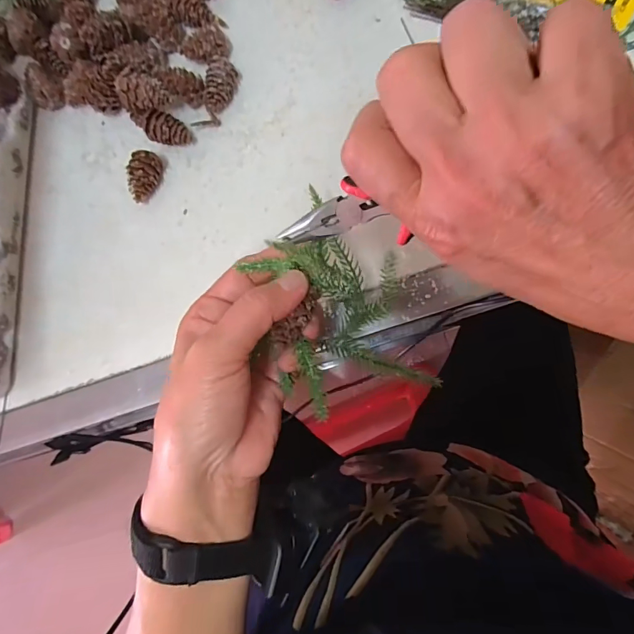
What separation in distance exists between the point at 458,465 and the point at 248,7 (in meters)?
0.401

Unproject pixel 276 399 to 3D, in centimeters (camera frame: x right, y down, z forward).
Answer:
(-2.2, 4.5, 23.0)

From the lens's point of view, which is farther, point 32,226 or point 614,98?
point 32,226

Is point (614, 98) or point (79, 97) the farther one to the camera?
point (79, 97)

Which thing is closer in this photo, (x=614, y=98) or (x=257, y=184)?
(x=614, y=98)

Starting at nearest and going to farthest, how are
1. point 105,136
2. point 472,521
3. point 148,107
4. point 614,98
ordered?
point 614,98
point 472,521
point 148,107
point 105,136

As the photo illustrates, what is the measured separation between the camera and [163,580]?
203 mm

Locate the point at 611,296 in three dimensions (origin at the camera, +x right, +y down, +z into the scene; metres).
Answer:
(0.090, -0.006, 0.129)

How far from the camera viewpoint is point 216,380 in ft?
0.621

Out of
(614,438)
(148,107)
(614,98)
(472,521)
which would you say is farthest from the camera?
(614,438)

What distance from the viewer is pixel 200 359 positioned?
0.192 m

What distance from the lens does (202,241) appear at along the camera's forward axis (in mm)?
313

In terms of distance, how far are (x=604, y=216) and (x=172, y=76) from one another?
29.3 cm

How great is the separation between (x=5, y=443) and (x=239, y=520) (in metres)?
0.225

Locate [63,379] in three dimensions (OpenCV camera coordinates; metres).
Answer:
(-0.190, 0.047, 0.316)

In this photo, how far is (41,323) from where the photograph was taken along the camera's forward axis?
326 mm

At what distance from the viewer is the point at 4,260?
30.8 centimetres

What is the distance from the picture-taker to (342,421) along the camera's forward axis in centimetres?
78.3

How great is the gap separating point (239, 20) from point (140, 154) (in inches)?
5.15

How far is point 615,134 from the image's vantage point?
0.108m

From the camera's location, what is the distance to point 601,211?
118 mm

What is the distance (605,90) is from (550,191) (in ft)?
0.087

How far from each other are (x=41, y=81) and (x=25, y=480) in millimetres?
1115
